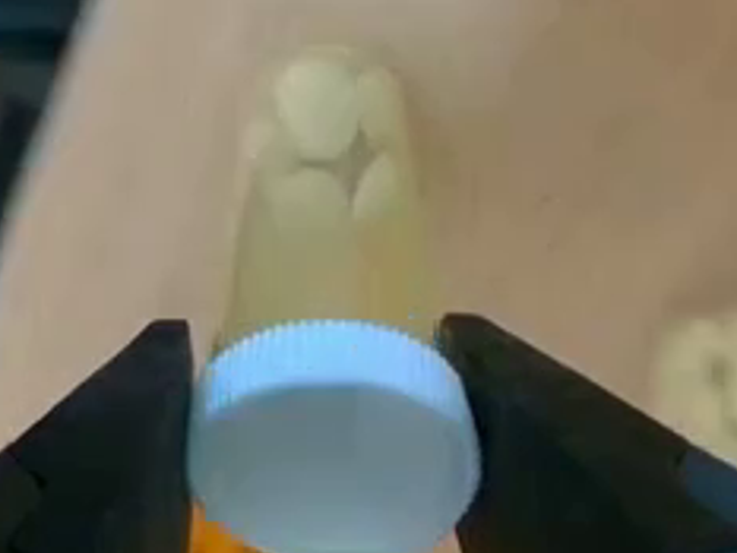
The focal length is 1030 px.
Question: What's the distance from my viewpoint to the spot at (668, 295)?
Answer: 14.6 cm

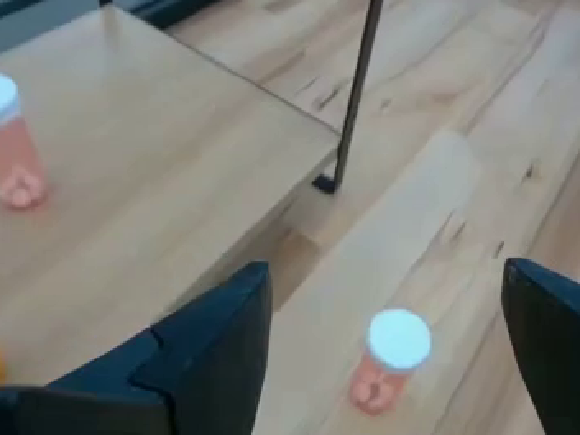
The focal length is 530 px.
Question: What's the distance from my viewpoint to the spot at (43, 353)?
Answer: 22.0 cm

